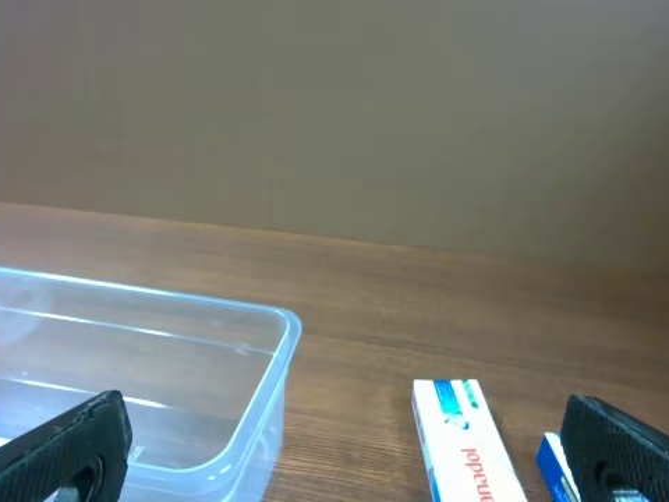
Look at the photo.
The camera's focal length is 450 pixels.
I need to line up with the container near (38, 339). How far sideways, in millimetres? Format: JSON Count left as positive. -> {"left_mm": 235}
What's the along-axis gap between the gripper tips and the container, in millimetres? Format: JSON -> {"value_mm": 197}
